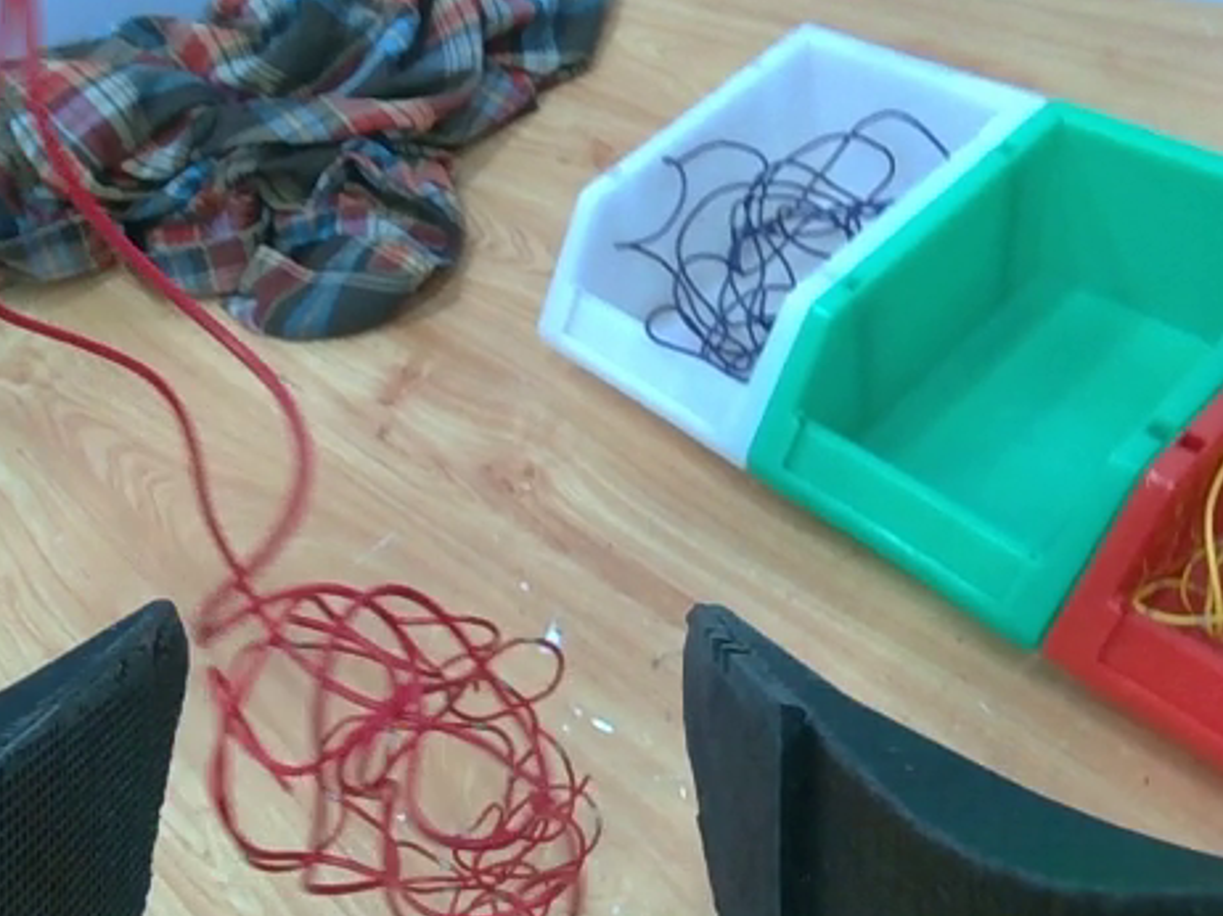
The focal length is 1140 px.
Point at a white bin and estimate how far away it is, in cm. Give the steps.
Pixel: (824, 80)
Edges: (617, 385), (890, 51)
Span in the image = √((890 − 617)² + (385 − 51)²) = 431 px
True span ≈ 18.6 cm
Depth = focal length × true span ÷ span in the image = 1140 × 18.6 ÷ 431 = 49.2 cm
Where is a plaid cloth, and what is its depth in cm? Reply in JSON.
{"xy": [263, 125], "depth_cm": 59.1}
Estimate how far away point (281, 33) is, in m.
0.633
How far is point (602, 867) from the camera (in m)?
0.377
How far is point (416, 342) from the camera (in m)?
0.564
